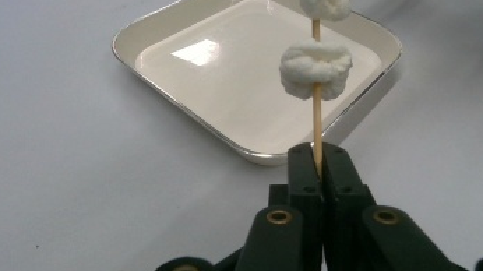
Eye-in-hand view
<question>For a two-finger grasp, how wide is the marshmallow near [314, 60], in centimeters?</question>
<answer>2.1 cm</answer>
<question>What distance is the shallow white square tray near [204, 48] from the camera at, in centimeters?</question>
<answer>21.6 cm</answer>
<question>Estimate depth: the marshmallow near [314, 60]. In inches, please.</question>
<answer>3.8 in</answer>
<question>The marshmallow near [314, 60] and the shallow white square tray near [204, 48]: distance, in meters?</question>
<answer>0.144 m</answer>
